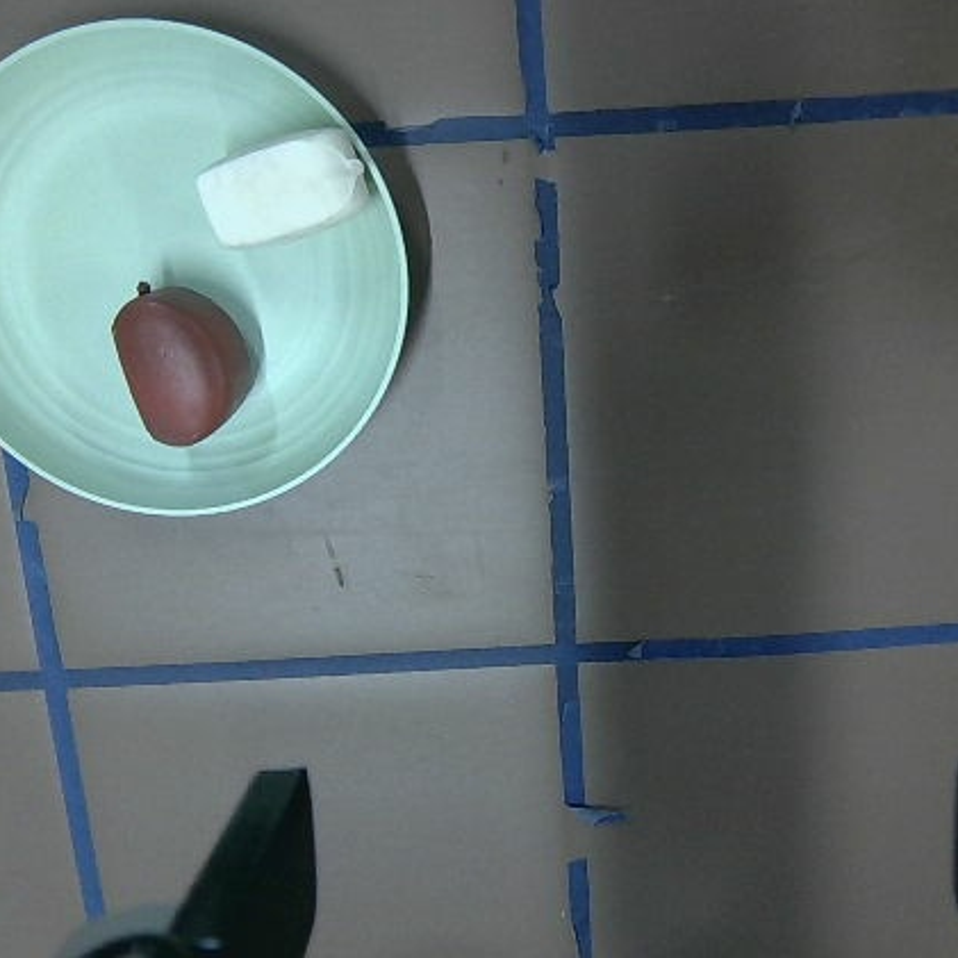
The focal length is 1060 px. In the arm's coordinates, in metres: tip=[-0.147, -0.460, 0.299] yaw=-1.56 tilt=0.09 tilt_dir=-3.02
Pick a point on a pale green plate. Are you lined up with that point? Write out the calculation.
Pale green plate: at (55, 201)
Where the gripper would land: (570, 404)
Gap right in the image: about -0.212 m
Gap up in the image: about 0.093 m
Image right, in the arm's axes = (cos(yaw), sin(yaw)) = (cos(-1.56), sin(-1.56)) = (0.011, -1.000)
Image up, in the arm's axes = (-sin(yaw), cos(yaw)) = (1.000, 0.011)
Move = gap right * image right + gap up * image up = -0.212 * (0.011, -1.000) + 0.093 * (1.000, 0.011) = (0.091, 0.213) m
Goal = tip + move = (-0.147, -0.460) + (0.091, 0.213) = (-0.056, -0.247) m
Distance to move = sqrt(0.091^2 + 0.213^2) = 0.232 m
Lined up (within 0.02 m)? 0.232 >= 0.02, so no
